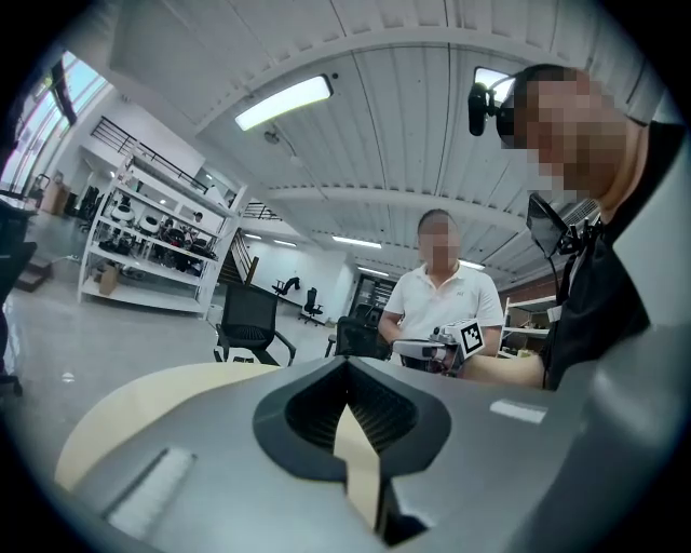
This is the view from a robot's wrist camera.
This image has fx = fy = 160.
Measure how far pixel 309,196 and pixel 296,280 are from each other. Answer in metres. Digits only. 2.75
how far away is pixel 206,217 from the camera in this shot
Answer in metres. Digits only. 4.96
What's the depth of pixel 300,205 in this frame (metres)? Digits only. 3.59
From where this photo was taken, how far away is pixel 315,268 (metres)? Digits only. 4.83
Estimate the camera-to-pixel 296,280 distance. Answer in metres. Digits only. 4.89
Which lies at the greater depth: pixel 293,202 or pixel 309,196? pixel 293,202
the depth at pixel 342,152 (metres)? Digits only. 1.85
